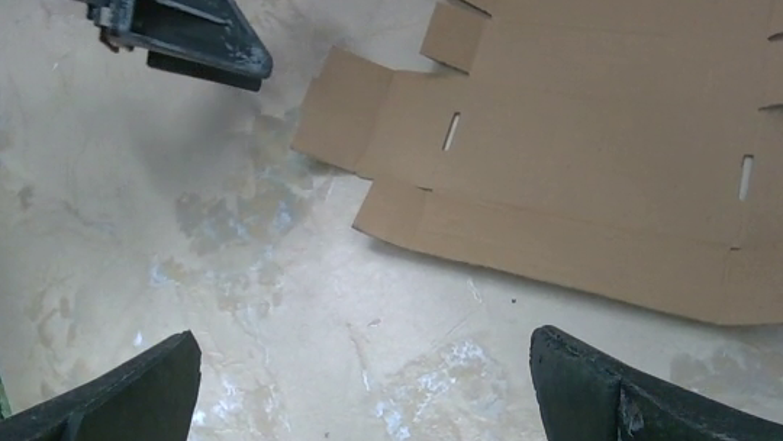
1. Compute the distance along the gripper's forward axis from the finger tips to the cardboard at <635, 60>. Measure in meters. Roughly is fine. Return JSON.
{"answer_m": 0.26}
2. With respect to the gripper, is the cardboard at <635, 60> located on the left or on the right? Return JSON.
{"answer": "right"}
